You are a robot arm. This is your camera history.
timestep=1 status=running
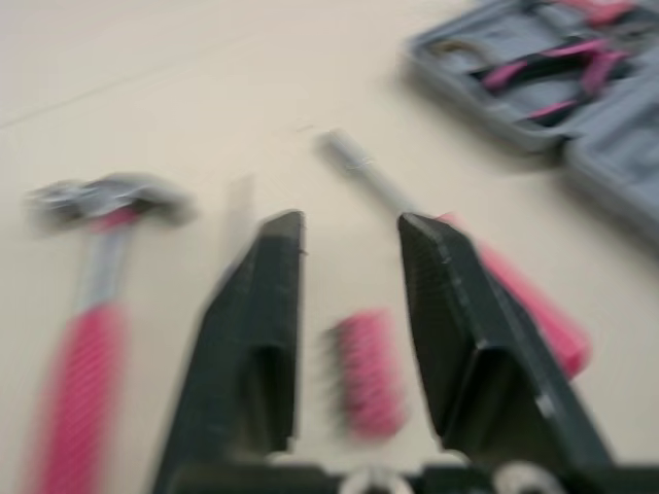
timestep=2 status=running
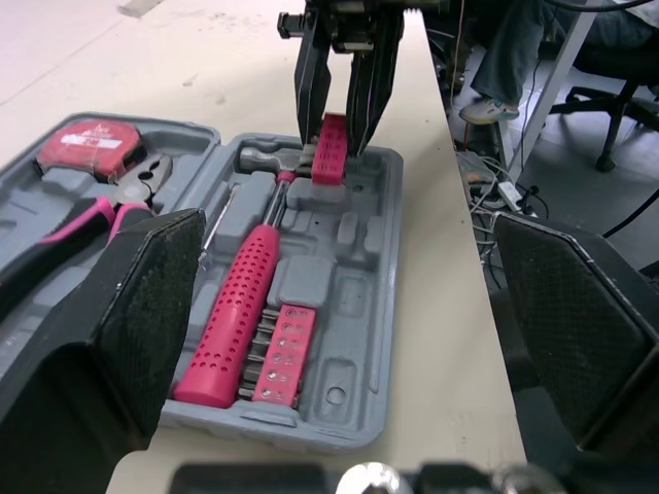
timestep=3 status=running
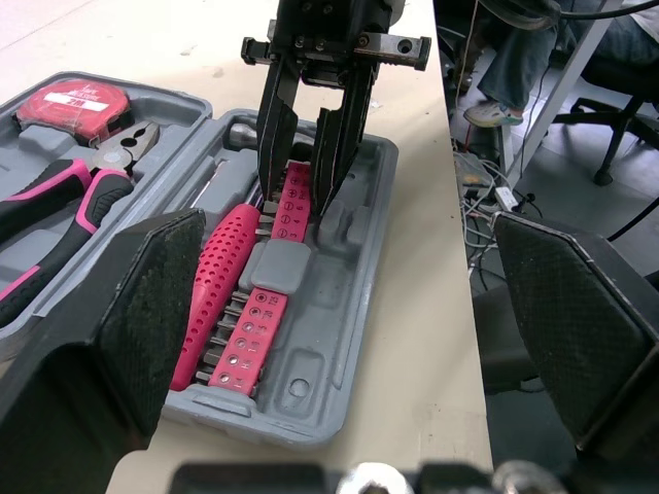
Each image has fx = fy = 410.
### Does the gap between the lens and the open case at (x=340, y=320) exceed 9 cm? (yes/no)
Yes

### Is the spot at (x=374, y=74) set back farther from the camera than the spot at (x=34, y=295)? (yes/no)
Yes

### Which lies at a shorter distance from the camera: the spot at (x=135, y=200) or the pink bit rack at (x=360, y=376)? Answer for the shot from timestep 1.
The pink bit rack at (x=360, y=376)

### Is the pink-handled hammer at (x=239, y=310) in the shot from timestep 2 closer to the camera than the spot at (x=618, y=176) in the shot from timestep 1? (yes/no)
Yes

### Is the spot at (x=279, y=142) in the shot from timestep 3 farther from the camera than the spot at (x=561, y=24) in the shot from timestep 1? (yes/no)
No

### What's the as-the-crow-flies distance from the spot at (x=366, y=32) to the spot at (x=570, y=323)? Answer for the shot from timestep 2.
18.6 cm

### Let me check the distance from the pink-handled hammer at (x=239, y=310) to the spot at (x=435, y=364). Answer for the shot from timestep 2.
9.4 cm

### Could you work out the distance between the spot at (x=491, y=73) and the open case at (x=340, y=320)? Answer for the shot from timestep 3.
121.5 cm

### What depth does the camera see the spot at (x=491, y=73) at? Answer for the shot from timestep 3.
117.0 cm

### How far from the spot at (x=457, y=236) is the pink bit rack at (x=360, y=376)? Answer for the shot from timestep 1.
10.5 cm

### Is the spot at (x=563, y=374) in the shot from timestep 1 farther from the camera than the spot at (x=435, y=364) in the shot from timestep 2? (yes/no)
No

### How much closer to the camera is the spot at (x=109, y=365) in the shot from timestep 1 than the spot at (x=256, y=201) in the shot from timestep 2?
6.4 cm

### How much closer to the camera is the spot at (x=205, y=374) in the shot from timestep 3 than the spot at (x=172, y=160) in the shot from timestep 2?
10.8 cm

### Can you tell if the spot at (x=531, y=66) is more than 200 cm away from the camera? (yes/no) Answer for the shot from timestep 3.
No

